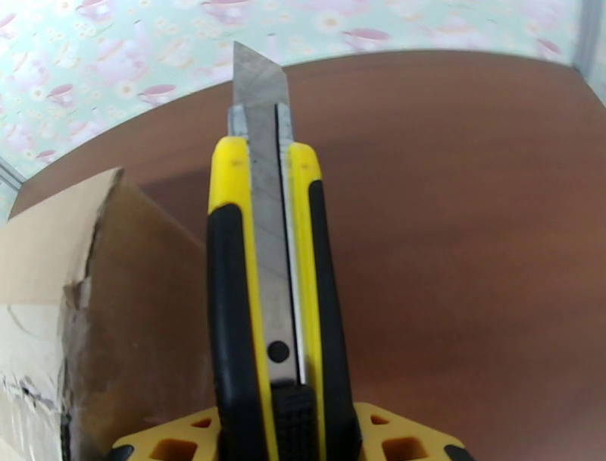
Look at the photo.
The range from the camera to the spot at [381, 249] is 22 centimetres.
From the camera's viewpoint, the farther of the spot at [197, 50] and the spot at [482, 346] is the spot at [197, 50].
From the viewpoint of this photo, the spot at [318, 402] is 7 centimetres away.
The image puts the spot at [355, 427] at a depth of 7 centimetres.
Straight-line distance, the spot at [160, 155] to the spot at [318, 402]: 35 centimetres.
